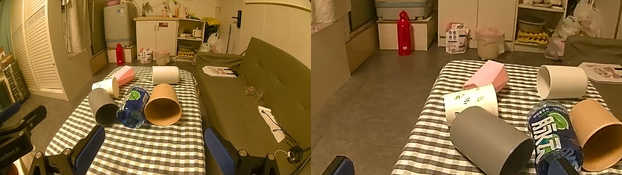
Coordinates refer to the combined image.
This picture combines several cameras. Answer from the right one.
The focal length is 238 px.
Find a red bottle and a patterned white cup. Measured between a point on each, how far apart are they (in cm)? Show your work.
Red bottle: at (403, 33), depth ≈ 196.4 cm
Patterned white cup: at (470, 103), depth ≈ 35.8 cm
Offset in the image plane ≈ 67.1 cm
Depth offset = 196.4 - 35.8 = 160.6 cm
Total distance = √(offset in the image plane² + depth offset²) = √(67.1² + 160.6²) = 174.1 cm
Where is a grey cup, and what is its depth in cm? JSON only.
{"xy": [490, 142], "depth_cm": 27.2}
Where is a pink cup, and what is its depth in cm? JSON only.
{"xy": [486, 76], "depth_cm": 44.8}
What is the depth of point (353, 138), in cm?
109.4
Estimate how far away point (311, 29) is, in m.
1.131
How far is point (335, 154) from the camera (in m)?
0.992
